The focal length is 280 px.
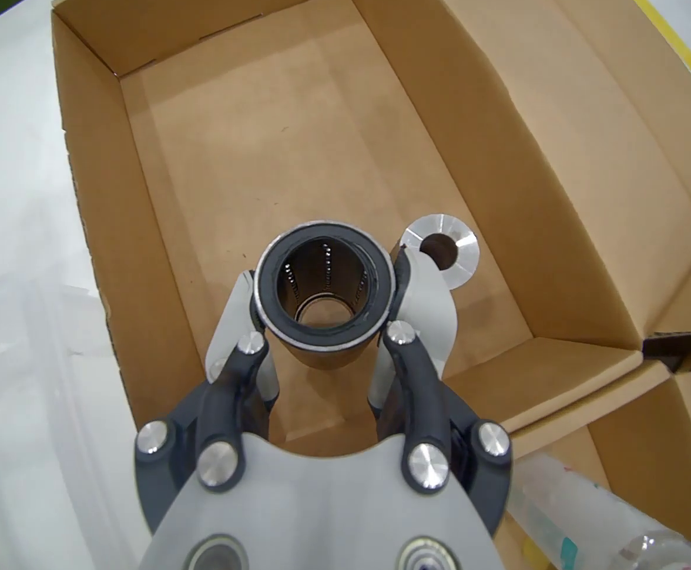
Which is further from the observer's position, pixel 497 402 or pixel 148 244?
pixel 148 244

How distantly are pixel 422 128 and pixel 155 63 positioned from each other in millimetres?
219

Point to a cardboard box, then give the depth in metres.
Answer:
(252, 148), 0.193 metres

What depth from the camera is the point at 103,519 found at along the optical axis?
0.171 m

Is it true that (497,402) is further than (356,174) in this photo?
No

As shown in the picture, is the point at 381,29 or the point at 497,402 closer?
the point at 497,402

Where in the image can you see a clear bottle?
[586,520]

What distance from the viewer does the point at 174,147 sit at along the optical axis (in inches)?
7.65

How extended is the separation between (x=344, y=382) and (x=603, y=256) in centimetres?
14.6

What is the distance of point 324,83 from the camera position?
0.198m

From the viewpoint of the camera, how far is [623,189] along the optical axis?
0.462 feet

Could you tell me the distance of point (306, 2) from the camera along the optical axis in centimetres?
20.6

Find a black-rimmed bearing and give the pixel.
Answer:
(324, 332)

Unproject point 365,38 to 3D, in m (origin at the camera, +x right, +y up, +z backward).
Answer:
(0.015, 0.190, -0.202)

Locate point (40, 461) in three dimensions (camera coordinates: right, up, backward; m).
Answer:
(-0.215, -0.126, -0.174)

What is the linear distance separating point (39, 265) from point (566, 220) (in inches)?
13.31

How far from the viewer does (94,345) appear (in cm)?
18.3

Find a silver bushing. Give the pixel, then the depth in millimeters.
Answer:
(460, 249), 133 millimeters

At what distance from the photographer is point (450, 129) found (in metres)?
0.170

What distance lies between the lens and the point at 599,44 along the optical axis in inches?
8.60

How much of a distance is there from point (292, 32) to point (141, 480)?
0.926 ft
